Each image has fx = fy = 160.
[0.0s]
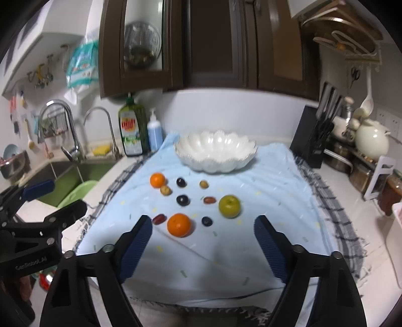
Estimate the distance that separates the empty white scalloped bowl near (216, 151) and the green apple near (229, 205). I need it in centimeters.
34.2 cm
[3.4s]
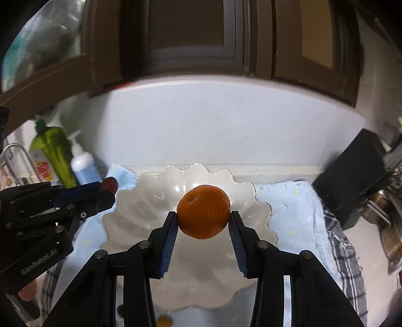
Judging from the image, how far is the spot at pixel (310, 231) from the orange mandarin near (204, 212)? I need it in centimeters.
29.8 cm
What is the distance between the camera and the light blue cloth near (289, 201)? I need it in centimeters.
32.1 cm
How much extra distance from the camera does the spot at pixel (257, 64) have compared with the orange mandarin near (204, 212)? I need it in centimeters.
16.2 cm
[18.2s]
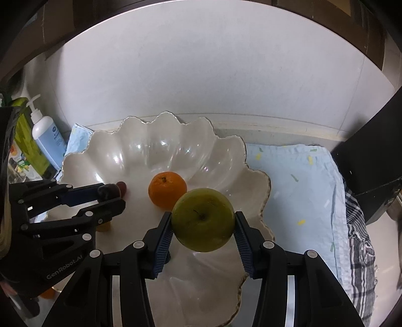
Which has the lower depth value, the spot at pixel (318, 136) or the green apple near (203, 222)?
the green apple near (203, 222)
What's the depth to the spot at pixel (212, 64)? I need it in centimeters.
17.3 cm
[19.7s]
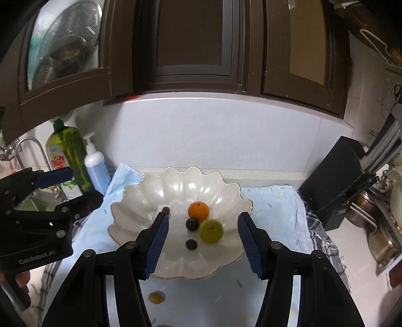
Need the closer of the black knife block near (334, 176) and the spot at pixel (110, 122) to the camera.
the black knife block near (334, 176)
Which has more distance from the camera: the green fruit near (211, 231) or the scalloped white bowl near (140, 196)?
the scalloped white bowl
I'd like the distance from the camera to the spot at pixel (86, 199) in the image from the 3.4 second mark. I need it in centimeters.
10.0 cm
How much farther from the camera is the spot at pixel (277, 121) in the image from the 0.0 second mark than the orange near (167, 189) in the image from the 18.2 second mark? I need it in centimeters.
44.0 cm
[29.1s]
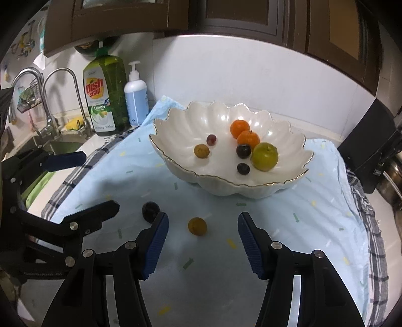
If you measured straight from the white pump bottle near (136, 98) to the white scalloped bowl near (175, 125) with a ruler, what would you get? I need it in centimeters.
14.0 cm
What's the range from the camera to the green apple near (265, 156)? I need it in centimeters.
23.9 cm
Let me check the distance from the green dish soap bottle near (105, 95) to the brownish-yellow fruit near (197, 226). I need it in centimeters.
35.8 cm
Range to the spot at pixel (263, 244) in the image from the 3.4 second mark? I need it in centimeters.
7.6 cm
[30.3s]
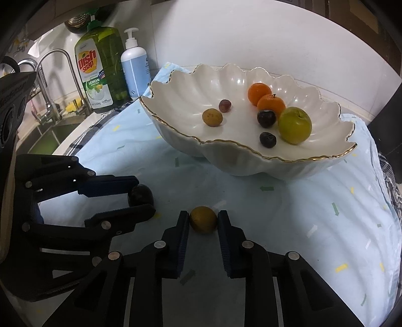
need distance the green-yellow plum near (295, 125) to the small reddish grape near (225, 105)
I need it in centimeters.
11.9 cm
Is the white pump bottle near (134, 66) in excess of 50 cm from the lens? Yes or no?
no
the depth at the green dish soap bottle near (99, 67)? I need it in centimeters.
21.7 cm
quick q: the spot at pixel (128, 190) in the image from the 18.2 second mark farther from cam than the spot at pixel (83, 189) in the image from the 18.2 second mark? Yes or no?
yes
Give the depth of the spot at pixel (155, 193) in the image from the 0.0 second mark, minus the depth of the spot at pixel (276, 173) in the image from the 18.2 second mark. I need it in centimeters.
17.1 cm
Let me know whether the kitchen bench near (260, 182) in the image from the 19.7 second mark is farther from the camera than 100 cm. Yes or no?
no
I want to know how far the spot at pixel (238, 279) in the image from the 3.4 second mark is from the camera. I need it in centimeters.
17.4 cm
